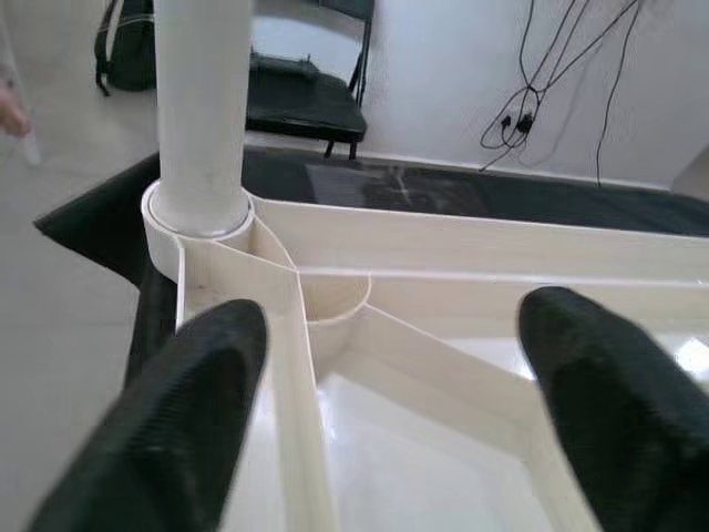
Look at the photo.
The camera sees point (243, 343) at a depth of 0.086 metres.
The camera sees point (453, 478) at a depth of 0.176 metres.
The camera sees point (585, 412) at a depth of 0.075 metres.
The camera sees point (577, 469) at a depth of 0.078 metres.
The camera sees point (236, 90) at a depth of 0.192 metres.
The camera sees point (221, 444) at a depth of 0.075 metres.
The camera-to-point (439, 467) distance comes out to 0.179 metres.
